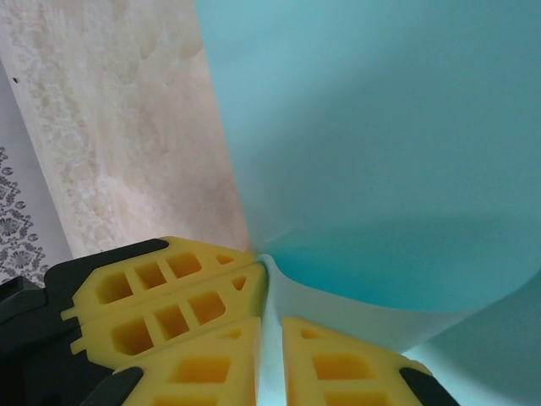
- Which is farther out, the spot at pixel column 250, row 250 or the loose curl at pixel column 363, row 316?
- The spot at pixel column 250, row 250 is farther.
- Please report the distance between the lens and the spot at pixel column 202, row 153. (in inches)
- The camera is 5.6 in from the spot at pixel column 202, row 153.
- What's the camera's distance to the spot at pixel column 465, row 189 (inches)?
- Its depth is about 2.7 in.
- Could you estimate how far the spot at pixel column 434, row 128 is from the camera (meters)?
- About 0.069 m from the camera.
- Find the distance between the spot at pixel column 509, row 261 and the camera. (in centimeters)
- It's 6.6 cm away.
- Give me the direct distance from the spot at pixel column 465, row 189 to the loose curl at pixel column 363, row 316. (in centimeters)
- Roughly 3.8 cm.
